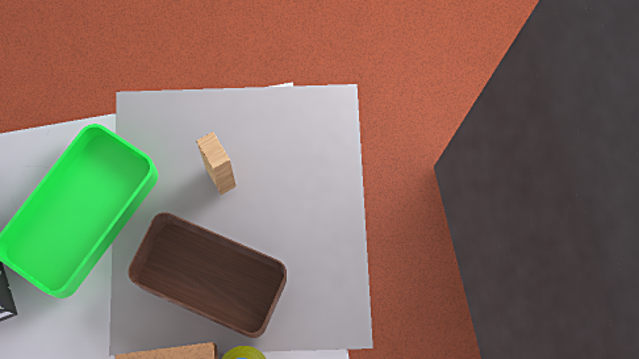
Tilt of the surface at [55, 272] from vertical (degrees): 90 deg
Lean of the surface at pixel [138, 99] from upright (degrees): 90 deg
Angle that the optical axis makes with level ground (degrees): 73 deg
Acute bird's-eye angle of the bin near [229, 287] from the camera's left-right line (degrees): 23 deg
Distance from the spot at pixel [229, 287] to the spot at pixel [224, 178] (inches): 6 inches
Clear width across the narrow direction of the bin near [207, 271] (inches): 4 inches
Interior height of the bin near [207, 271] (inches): 2 inches
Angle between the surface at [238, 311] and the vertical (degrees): 90 deg
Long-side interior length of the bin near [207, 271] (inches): 7 inches
